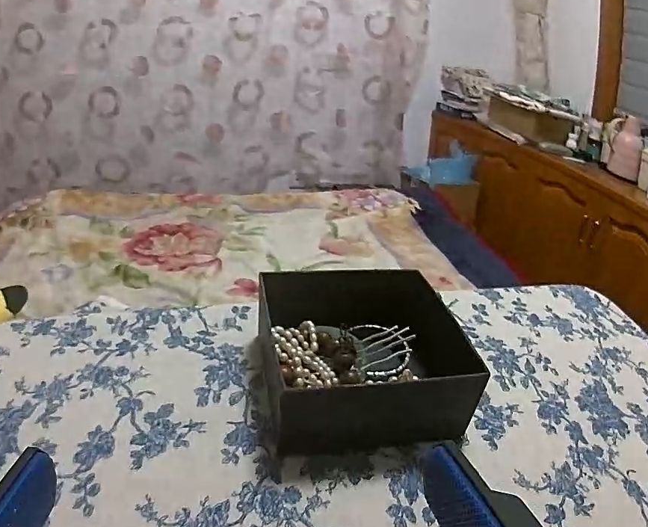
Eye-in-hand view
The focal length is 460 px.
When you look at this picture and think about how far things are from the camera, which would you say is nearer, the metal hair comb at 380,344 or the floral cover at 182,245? the metal hair comb
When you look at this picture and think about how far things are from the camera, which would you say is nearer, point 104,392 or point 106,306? point 104,392
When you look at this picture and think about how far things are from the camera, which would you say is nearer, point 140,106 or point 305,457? point 305,457
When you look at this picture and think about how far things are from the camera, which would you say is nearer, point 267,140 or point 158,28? point 158,28
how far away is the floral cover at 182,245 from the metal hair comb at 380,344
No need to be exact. 888 millimeters
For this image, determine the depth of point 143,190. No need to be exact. 2032 millimeters
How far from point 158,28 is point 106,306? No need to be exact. 1506 millimeters
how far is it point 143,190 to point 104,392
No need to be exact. 1926 millimeters
